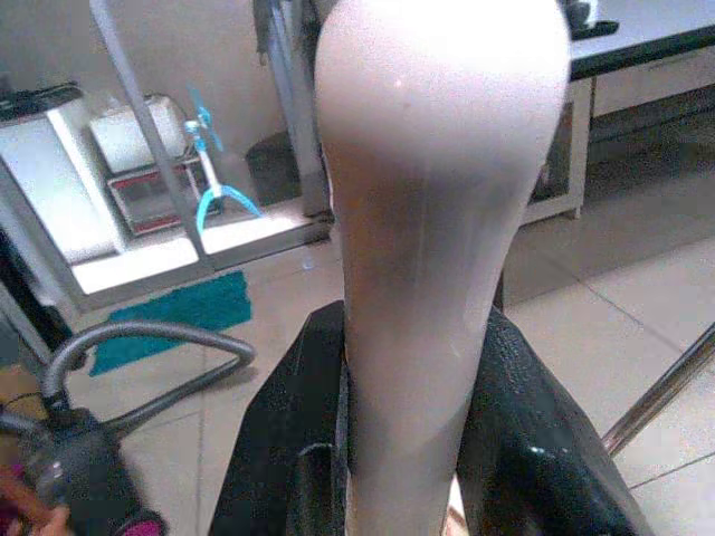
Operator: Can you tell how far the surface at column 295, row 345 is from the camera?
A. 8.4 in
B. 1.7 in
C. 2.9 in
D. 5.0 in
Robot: C
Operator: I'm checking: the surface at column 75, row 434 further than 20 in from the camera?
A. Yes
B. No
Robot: A
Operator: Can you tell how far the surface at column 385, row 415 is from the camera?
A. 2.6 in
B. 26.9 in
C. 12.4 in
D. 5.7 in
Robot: A
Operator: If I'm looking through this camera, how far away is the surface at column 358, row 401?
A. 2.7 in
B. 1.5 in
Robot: A
